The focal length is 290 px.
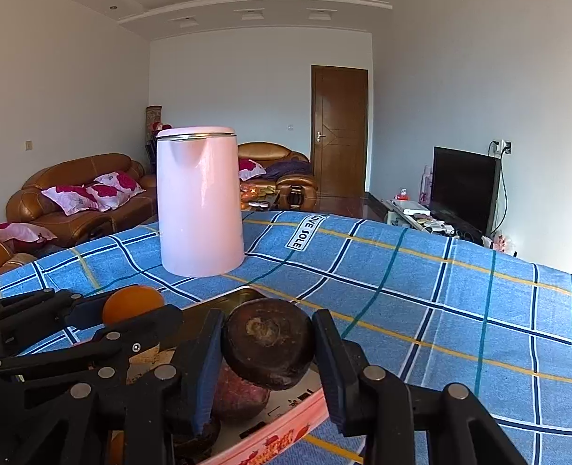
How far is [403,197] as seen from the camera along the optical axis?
2325 mm

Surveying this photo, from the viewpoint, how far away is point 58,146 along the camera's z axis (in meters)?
2.249

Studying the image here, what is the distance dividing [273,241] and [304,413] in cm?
34.9

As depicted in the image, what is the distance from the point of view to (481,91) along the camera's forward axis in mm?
1427

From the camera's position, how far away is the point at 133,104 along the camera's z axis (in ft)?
11.615

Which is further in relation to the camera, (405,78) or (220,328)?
(405,78)

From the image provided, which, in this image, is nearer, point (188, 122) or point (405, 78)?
point (405, 78)

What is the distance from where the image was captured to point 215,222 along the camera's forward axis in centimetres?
40.0

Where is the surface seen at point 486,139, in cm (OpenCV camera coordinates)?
(130.0, -60.6, 146.7)

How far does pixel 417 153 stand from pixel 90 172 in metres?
3.310

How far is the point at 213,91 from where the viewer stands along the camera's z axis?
391.3 cm

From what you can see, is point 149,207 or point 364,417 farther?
point 149,207

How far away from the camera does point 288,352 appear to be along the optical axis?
0.101 m

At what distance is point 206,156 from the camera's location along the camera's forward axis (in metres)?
0.364

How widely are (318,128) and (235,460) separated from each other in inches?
173.71

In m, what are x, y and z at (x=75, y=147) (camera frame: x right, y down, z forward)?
(-2.339, -0.984, 2.512)

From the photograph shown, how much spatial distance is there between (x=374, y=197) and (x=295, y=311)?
168.73 inches
